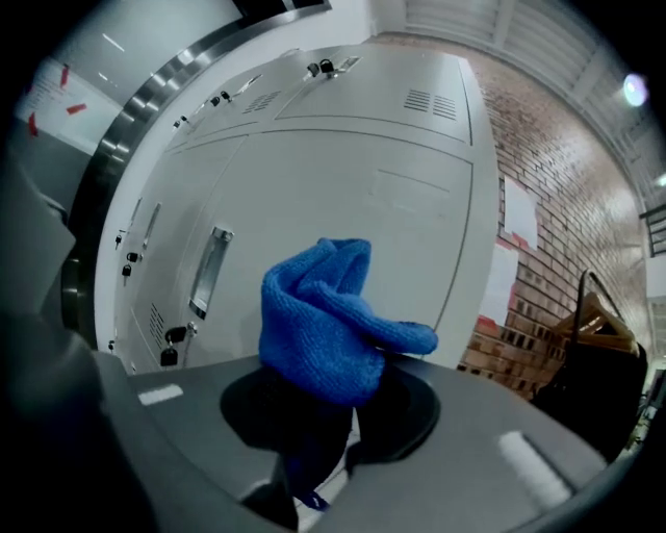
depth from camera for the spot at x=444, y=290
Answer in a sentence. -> The spot at x=444, y=290 sits about 99 millimeters away.
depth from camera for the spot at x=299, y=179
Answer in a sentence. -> The spot at x=299, y=179 sits about 141 millimeters away.
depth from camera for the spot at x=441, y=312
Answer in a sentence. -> The spot at x=441, y=312 sits about 97 millimeters away.
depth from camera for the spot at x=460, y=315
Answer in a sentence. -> The spot at x=460, y=315 sits about 93 millimeters away.
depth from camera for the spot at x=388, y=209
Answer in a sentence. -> The spot at x=388, y=209 sits about 118 millimeters away.
